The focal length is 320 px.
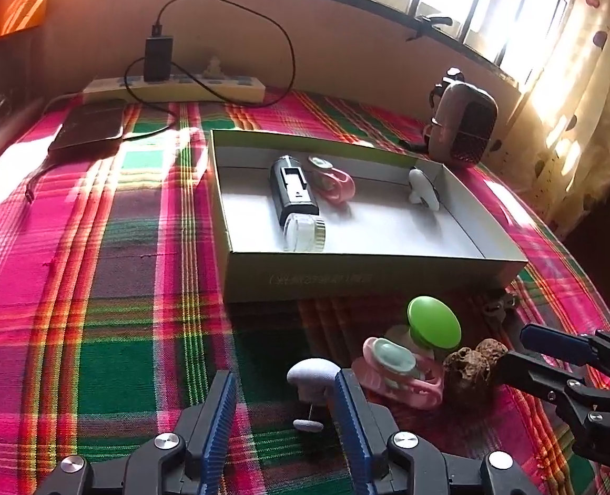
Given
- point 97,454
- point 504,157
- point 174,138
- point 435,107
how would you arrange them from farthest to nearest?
point 504,157
point 435,107
point 174,138
point 97,454

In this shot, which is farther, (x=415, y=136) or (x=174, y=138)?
(x=415, y=136)

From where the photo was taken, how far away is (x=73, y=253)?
0.16 metres

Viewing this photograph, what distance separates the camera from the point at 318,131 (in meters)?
0.40

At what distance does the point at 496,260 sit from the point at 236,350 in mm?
190

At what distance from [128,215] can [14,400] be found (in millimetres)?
140

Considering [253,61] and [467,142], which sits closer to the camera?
[467,142]

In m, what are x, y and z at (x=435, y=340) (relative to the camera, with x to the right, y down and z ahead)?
(0.063, 0.043, 0.142)

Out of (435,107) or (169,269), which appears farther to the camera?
(435,107)

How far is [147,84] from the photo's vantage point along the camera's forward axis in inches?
14.36

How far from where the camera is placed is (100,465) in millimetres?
57

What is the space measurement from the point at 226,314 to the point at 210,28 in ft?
1.66

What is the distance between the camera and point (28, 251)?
0.15 m

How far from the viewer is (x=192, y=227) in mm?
199

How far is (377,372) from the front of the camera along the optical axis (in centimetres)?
13.5

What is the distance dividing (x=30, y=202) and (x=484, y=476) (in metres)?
0.29

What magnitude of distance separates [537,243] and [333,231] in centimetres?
32.7

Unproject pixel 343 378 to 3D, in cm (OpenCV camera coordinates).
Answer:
(1.4, 4.5, 10.7)

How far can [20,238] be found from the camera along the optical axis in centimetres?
15.5

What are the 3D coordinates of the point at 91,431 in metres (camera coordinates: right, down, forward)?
(-0.087, 0.072, 0.095)

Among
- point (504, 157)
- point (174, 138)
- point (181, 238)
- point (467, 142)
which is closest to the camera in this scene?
point (181, 238)

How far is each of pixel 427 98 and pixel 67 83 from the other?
2.304 ft

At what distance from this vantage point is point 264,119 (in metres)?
0.39
